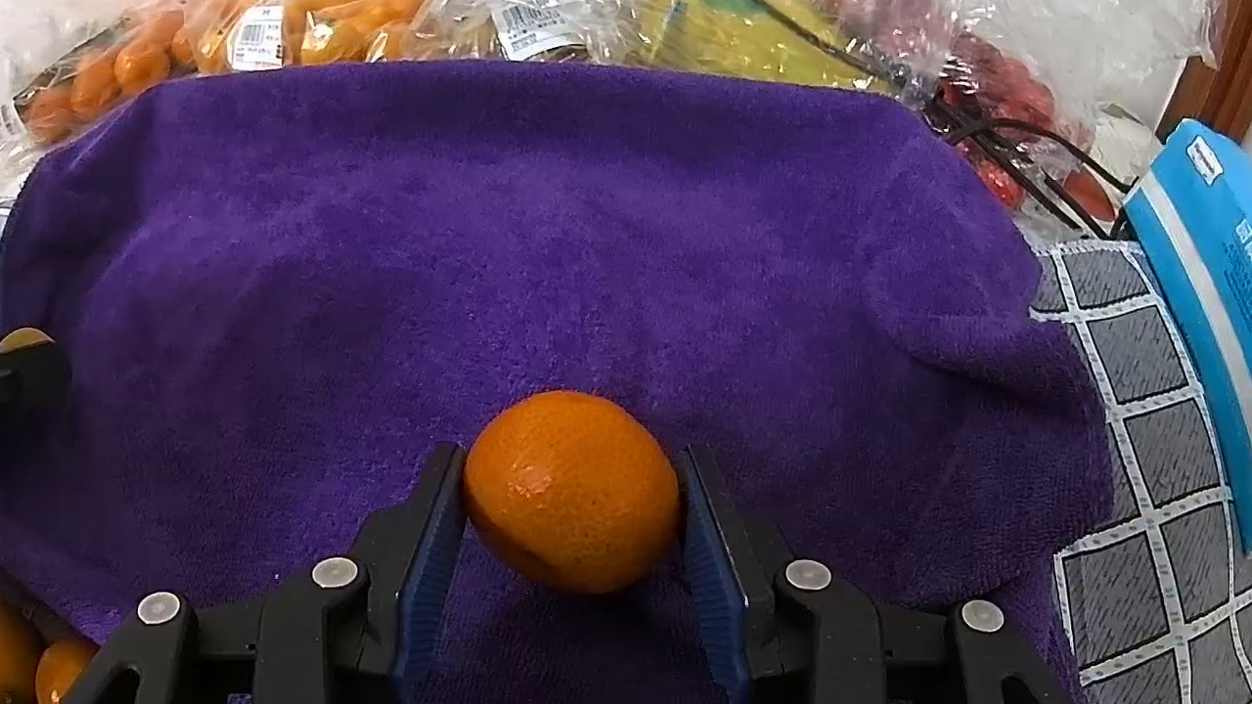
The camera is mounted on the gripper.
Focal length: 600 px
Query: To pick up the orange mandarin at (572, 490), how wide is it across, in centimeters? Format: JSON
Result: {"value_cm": 3.9}
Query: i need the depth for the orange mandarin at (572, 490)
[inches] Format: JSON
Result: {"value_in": 3.7}
